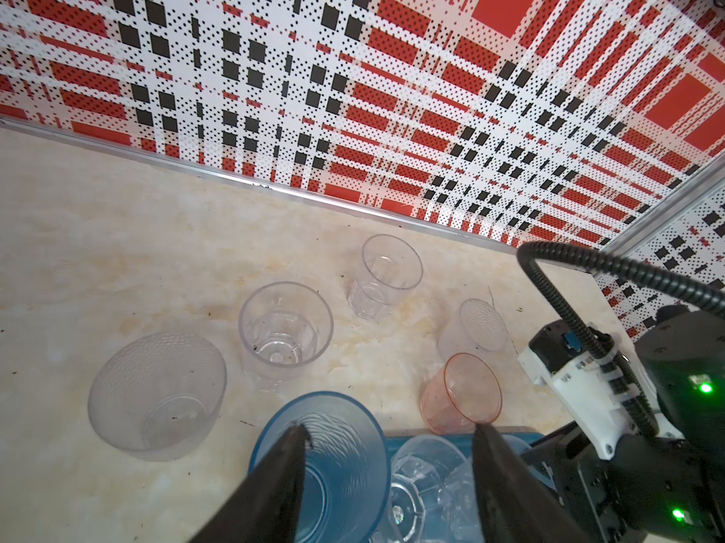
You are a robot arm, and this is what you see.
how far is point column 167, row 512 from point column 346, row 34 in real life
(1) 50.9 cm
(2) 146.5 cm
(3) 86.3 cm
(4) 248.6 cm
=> (1) 50.9 cm
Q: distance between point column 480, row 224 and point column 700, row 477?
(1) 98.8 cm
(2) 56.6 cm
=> (2) 56.6 cm
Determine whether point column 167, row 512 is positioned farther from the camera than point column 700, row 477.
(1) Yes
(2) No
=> (1) Yes
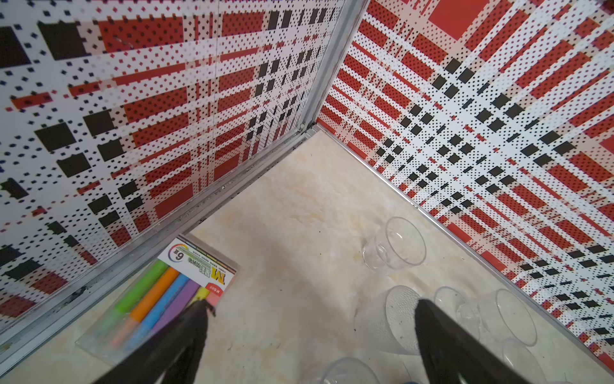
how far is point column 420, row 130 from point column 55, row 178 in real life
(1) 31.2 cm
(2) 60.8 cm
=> (2) 60.8 cm
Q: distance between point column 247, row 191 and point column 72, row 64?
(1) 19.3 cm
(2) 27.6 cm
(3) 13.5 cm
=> (2) 27.6 cm
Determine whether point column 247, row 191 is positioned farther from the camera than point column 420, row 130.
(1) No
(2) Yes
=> (1) No
